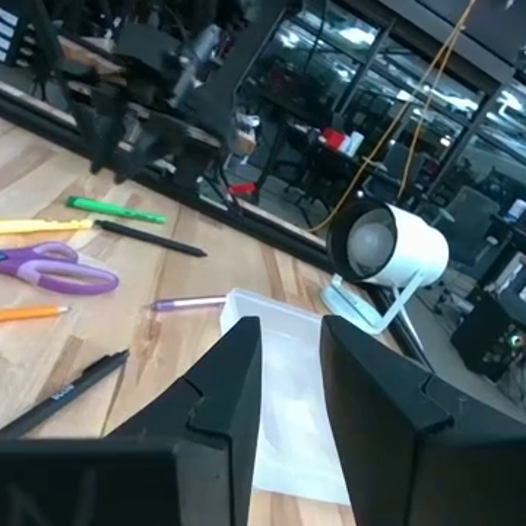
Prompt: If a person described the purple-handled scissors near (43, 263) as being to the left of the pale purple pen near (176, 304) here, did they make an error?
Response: no

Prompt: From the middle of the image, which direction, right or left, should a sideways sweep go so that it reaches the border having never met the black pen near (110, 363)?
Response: right

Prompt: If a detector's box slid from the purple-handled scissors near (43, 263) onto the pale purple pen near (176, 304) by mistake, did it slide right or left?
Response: right

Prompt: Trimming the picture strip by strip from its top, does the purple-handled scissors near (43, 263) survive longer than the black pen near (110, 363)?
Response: no

